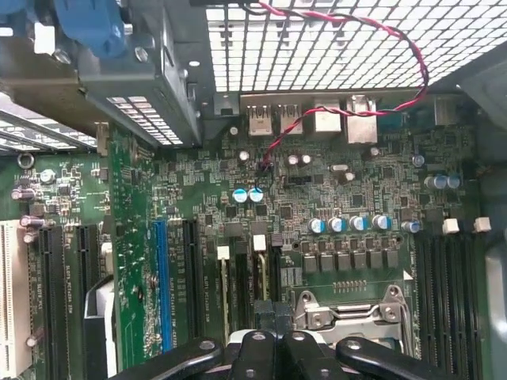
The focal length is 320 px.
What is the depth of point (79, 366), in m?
0.184
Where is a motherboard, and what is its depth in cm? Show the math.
Location: (349, 237)
Endpoints: (28, 263), (481, 242)
Size in pixels = √((481 - 28)² + (263 - 242)²) = 453 px
Physical size ≈ 28.1 cm
Depth = focal length × physical size / size in pixels = 320 × 28.1 / 453 = 19.8 cm
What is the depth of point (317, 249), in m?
0.194
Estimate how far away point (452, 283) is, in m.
0.198
